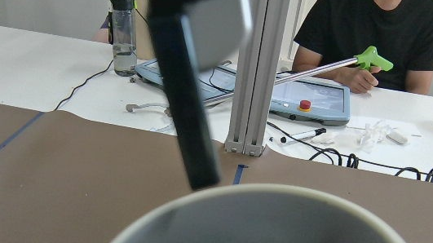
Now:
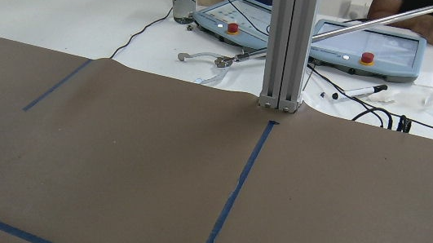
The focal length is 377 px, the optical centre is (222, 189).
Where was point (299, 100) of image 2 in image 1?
[263, 144]
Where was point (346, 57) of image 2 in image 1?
[286, 105]
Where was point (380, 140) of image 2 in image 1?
[340, 177]
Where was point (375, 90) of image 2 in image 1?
[316, 133]
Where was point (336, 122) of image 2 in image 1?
[299, 163]
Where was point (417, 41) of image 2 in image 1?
[342, 90]
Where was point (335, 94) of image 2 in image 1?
[283, 138]
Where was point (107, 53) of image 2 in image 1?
[50, 105]
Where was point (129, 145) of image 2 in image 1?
[102, 197]
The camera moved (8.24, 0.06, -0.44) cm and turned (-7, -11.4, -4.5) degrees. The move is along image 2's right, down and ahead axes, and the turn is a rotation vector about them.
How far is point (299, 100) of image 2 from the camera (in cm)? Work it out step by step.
Same point in image 1: (263, 144)
Lens distortion: small
Corrected for the turn = (263, 144) rotated by (7, 11.4, 4.5) degrees = (349, 100)
Parallax in x = 349 - 299 = 50 px
Pixels from centre = 349 - 222 = 127 px
Depth = (focal length · move right - pixels from centre · move ahead) / parallax = (377 · 8.24 - 127 · (-0.44)) / 50 = (3106.48 - (-55.88)) / 50 = 3162.36 / 50 = 63.2 cm
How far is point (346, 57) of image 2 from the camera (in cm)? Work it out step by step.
Same point in image 1: (286, 105)
Lens distortion: small
Corrected for the turn = (286, 105) rotated by (7, 11.4, 4.5) degrees = (380, 57)
Parallax in x = 380 - 346 = 34 px
Pixels from centre = 380 - 222 = 158 px
Depth = (focal length · move right - pixels from centre · move ahead) / parallax = (377 · 8.24 - 158 · (-0.44)) / 34 = (3106.48 - (-69.52)) / 34 = 3176 / 34 = 93.4 cm
